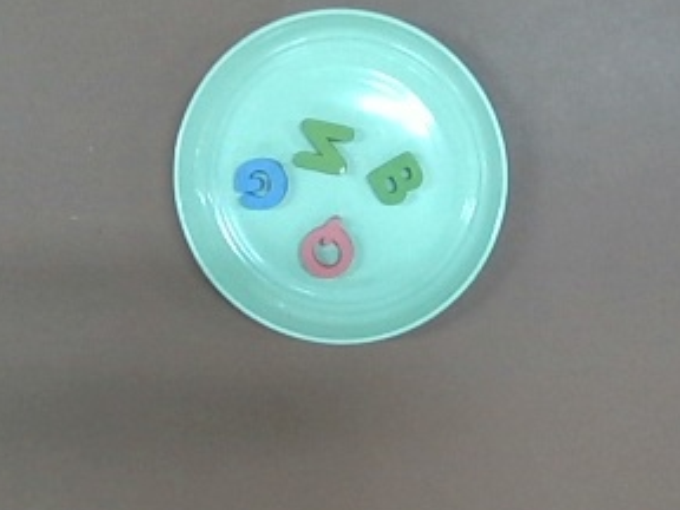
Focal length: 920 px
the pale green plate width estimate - 19.9 cm
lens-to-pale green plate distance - 56.2 cm
